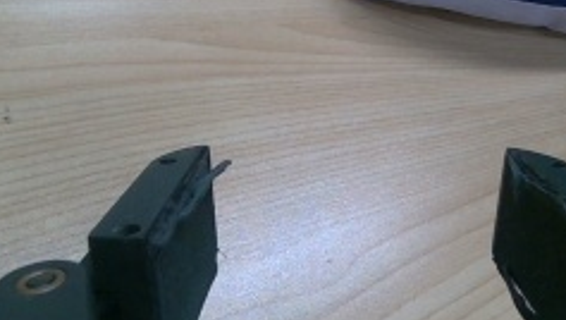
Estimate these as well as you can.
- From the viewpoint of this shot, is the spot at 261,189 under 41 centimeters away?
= Yes.
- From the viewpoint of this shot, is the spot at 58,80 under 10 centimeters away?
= No.
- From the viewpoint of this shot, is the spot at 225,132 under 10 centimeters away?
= No.
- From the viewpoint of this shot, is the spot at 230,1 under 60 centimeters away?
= Yes.
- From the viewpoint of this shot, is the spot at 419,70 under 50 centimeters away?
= Yes.
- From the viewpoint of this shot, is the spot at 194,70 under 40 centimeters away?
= Yes.
